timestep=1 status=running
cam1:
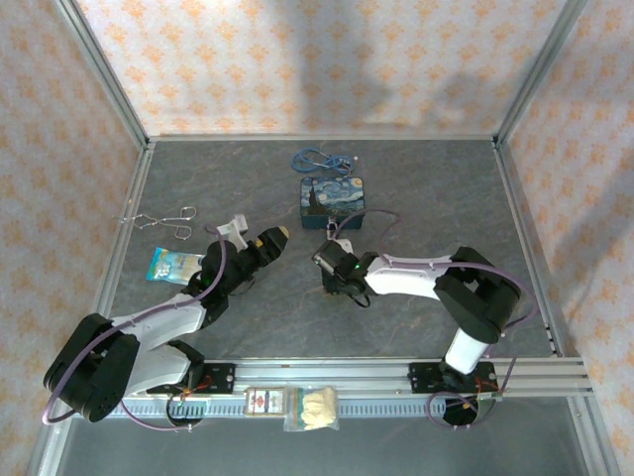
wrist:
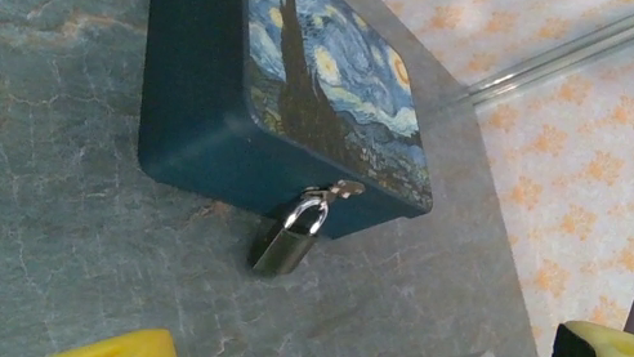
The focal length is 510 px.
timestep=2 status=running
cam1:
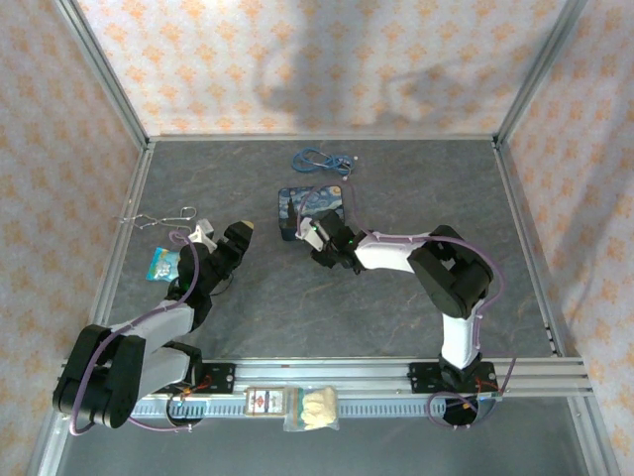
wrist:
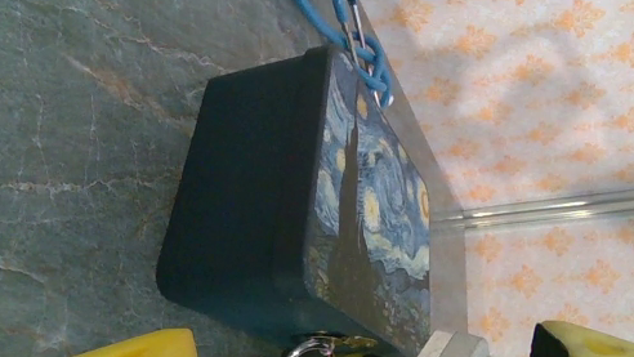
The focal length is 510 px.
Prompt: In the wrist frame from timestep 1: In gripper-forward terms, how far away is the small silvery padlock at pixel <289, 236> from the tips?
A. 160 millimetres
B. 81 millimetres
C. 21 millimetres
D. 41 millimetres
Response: A. 160 millimetres

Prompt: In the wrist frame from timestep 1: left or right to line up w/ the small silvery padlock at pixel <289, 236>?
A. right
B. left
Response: B. left

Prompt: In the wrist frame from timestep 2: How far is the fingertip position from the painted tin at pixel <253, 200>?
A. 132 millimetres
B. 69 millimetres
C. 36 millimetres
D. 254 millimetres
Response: A. 132 millimetres

